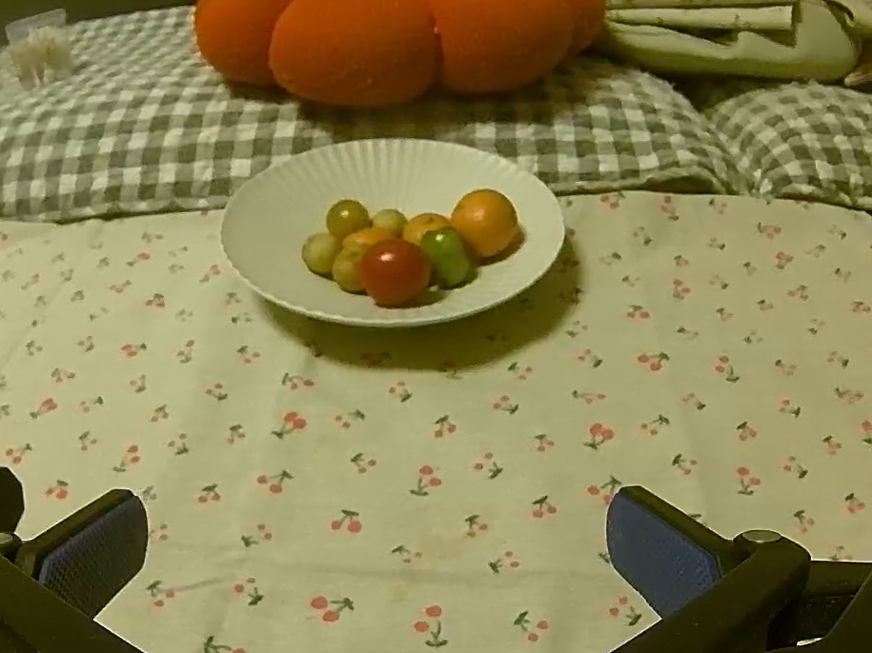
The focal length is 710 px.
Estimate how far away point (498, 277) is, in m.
0.399
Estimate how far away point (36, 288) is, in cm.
47.1
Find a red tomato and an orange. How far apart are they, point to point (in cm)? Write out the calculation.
Red tomato: pixel (395, 271), depth ≈ 37.5 cm
Orange: pixel (483, 224), depth ≈ 40.5 cm
Difference in the image plane ≈ 5.9 cm
Depth difference = 40.5 - 37.5 = 3.0 cm
Straight-line distance = sqrt(difference in the image plane^2 + depth difference^2) = sqrt(5.9^2 + 3.0^2) = 6.6 cm
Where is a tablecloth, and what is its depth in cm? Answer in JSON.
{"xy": [474, 428], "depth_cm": 33.3}
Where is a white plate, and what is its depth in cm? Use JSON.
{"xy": [281, 200], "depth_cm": 46.6}
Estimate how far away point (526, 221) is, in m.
0.433
